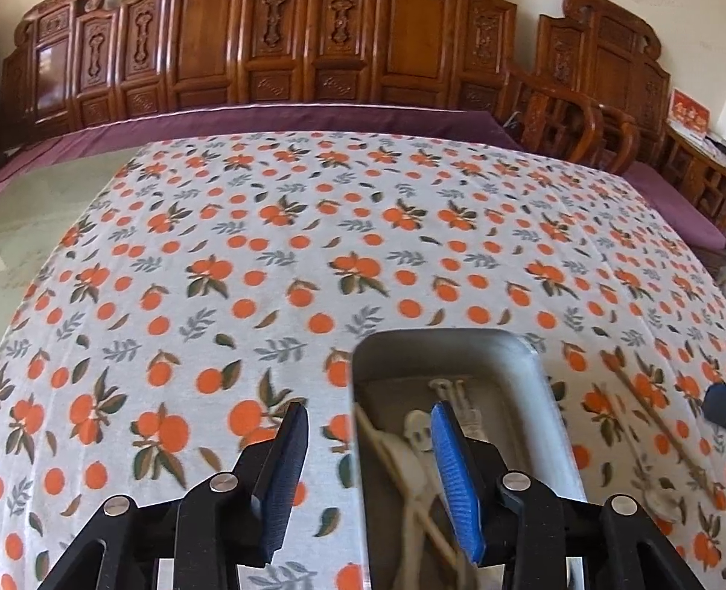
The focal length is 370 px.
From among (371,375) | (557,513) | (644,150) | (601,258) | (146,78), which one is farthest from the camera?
(644,150)

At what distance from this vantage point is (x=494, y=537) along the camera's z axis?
2.40 inches

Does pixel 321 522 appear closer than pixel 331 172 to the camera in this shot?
Yes

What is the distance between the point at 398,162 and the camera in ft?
1.719

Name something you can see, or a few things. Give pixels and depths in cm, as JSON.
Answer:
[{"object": "tablecloth", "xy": [251, 247], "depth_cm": 35.9}]

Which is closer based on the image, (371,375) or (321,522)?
(321,522)

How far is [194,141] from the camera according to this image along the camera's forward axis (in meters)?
0.561

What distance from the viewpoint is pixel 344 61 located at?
104.5cm

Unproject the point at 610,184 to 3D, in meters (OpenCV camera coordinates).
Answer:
(0.500, -0.234, 0.611)

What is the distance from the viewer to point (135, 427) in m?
0.214

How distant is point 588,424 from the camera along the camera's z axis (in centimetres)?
24.2

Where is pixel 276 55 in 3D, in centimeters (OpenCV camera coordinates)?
(-28.5, -79.0, 101.6)

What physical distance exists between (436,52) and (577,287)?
1052 millimetres

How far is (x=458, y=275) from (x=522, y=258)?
0.091 m

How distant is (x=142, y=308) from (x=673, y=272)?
0.681 metres

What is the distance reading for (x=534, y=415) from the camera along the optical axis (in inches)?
8.43

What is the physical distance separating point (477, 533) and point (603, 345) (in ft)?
1.038

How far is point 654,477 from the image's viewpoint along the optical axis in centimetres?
20.4
